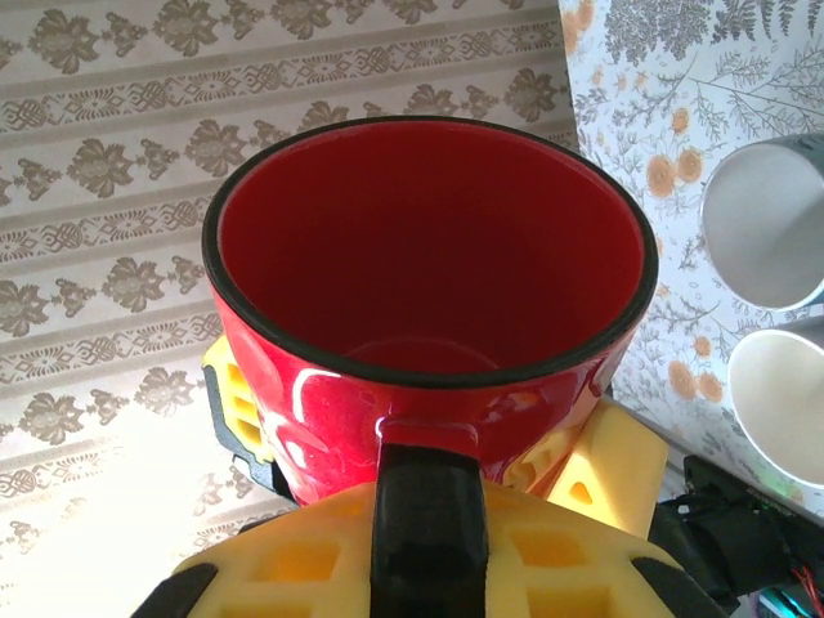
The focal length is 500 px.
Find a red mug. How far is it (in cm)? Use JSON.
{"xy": [433, 282], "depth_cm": 15.8}
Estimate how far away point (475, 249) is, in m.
0.150
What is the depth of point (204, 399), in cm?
64.5
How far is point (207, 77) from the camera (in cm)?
59.3
